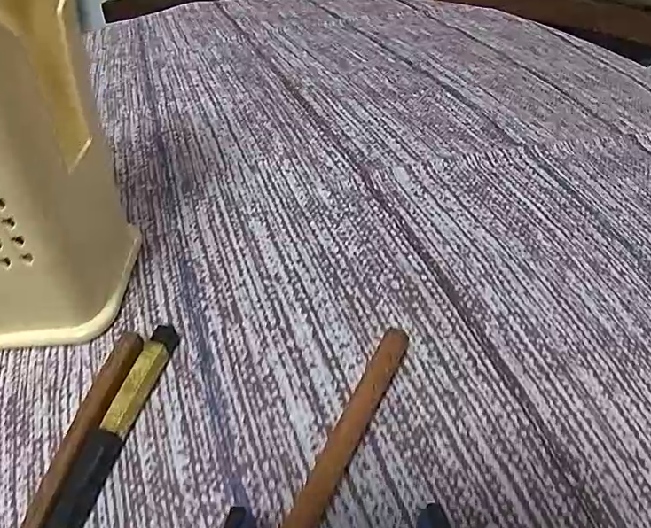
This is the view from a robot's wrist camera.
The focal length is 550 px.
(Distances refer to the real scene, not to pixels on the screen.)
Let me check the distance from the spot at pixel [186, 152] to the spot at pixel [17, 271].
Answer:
About 130 mm.
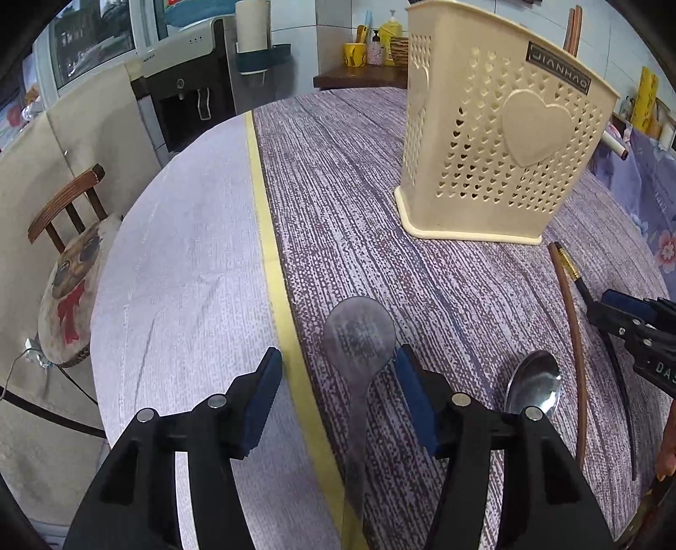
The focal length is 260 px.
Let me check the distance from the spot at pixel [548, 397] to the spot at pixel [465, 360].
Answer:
About 53 mm.
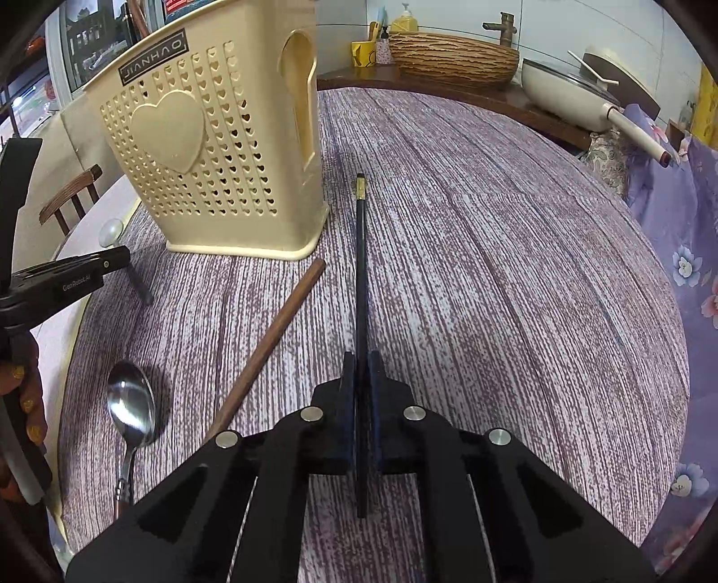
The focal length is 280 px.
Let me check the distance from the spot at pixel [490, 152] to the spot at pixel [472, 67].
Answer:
About 438 mm.
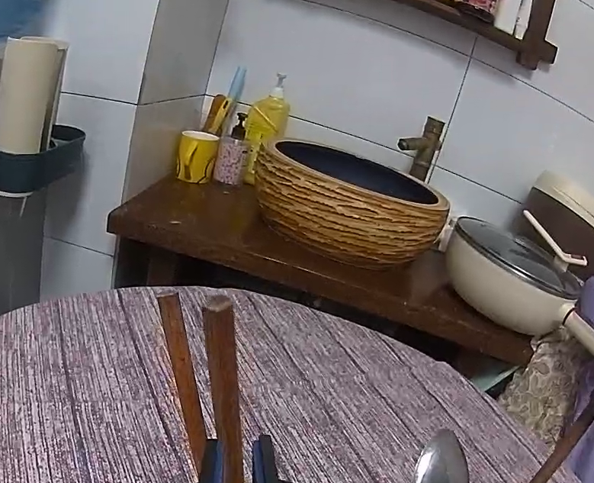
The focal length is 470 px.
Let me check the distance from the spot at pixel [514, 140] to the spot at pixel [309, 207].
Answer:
About 655 mm.
